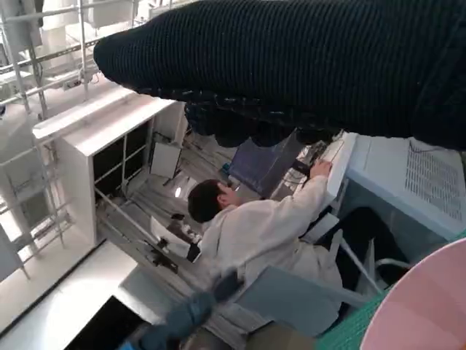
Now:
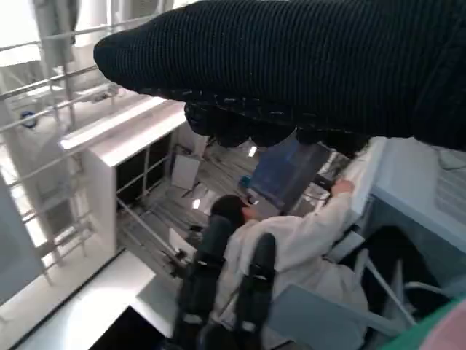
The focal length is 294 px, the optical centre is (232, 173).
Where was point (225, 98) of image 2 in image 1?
on the gripper
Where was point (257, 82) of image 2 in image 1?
on the gripper
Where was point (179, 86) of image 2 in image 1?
on the gripper
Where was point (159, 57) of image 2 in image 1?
on the gripper
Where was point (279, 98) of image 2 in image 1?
on the gripper
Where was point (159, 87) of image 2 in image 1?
on the gripper
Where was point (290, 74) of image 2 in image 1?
on the gripper
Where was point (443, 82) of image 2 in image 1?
on the gripper
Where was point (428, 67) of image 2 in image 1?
on the gripper
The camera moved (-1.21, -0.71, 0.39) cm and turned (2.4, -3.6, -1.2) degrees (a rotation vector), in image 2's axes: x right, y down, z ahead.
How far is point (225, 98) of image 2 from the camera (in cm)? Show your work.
Match in image 1: it moves with the camera, so can't triangulate
Depth ~ 6.9 cm
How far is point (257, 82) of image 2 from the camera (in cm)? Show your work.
Match in image 1: it moves with the camera, so can't triangulate
Depth ~ 6.3 cm
